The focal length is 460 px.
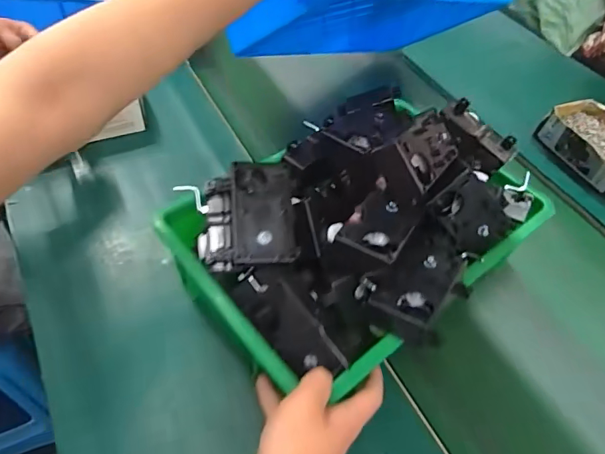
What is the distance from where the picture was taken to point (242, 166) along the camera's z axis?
0.464 m

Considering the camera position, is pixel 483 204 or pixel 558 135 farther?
pixel 558 135

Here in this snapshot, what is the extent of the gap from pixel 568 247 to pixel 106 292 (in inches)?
24.64

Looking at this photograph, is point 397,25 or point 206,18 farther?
point 397,25

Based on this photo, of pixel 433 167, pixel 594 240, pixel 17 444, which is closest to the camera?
pixel 433 167

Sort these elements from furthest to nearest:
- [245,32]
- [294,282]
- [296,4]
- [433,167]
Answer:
[245,32]
[296,4]
[433,167]
[294,282]

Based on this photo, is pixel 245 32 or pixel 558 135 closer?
pixel 245 32

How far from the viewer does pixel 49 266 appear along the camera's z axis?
565 mm

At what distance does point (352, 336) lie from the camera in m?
0.441

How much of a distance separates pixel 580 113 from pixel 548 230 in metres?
0.290

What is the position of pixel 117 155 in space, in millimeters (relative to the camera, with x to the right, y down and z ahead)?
(-286, -110, 701)

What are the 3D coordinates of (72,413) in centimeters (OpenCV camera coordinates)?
(-25.9, 20.9, 50.0)

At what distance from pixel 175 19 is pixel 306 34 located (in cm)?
28.6

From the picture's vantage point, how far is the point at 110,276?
561 millimetres

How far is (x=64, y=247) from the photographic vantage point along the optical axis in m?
0.578

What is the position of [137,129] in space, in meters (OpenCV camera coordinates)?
(-0.261, -0.153, 0.720)

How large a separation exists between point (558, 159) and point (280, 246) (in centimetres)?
57.3

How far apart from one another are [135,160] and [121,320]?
0.276 meters

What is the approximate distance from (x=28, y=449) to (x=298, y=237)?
36.60 inches

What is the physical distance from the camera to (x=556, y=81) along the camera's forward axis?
1001mm

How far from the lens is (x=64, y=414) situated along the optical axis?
1.638 feet

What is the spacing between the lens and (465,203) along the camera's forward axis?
0.517 metres

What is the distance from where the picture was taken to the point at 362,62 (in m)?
1.048
